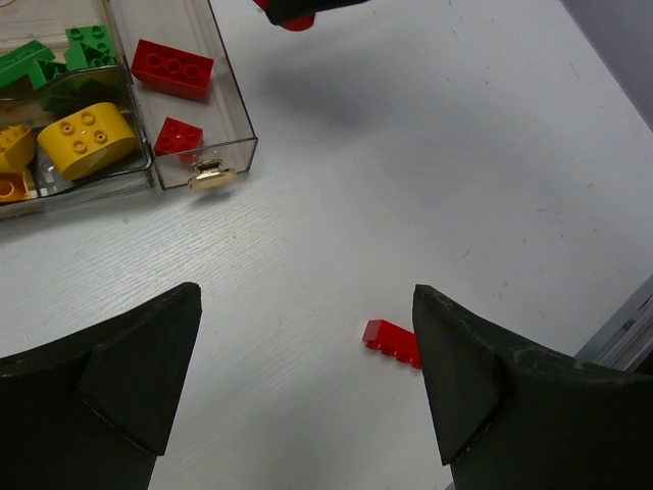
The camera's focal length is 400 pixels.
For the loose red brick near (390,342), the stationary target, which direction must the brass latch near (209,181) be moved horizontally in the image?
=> right
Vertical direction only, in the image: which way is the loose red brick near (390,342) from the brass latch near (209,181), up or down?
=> down
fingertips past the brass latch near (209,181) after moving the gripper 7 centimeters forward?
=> no
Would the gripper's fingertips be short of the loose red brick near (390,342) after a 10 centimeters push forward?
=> no
